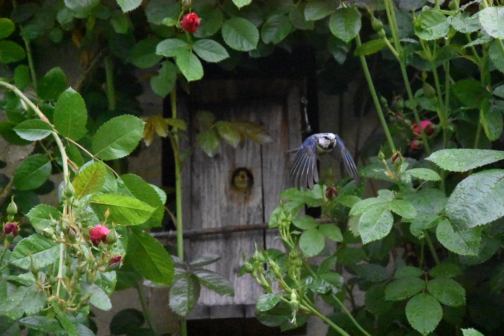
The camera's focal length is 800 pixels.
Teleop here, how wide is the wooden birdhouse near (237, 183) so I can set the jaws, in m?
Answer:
around 0.141 metres
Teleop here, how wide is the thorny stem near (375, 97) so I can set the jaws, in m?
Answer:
around 0.006 metres
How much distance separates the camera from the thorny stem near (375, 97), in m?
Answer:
around 0.923 metres
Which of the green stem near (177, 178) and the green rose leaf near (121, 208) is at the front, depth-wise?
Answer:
the green rose leaf
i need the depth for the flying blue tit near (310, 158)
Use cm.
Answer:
around 95.1 centimetres
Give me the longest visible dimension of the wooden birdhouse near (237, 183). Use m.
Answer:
around 0.319 metres
